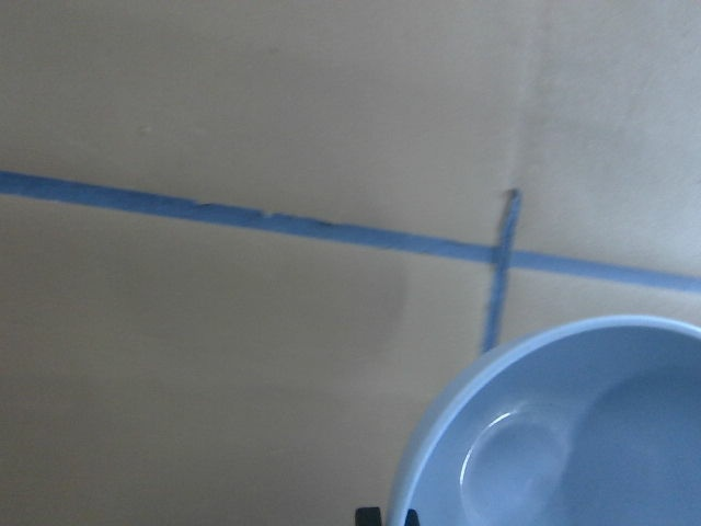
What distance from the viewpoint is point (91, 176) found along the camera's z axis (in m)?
0.225

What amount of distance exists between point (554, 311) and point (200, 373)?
0.198m

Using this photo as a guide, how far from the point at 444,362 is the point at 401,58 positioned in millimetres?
161

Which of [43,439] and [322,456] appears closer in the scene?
[43,439]

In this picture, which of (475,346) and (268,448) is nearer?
(268,448)

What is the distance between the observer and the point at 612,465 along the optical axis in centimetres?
20.3

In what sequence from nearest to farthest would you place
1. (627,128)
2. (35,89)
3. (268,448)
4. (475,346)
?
(35,89) < (268,448) < (475,346) < (627,128)

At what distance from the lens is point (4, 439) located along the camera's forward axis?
0.219 m

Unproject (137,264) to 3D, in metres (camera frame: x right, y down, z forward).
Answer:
(-0.097, -0.001, 0.231)

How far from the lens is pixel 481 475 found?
0.673 feet

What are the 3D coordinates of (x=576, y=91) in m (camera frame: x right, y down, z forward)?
(0.129, -0.100, 0.292)

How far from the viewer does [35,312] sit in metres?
0.221

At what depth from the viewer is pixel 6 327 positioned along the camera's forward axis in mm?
218

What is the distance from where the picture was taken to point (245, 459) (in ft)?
0.817

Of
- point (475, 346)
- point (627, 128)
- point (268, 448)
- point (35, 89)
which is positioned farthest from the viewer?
point (627, 128)

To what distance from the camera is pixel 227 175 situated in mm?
241

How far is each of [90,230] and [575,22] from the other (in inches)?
11.05

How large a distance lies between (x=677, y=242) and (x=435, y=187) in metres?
0.168

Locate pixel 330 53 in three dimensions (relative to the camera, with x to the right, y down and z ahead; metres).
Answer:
(-0.010, -0.105, 0.252)

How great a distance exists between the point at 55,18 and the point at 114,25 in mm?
24

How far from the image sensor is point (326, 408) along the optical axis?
259 mm

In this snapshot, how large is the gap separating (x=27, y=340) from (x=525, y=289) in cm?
24.9
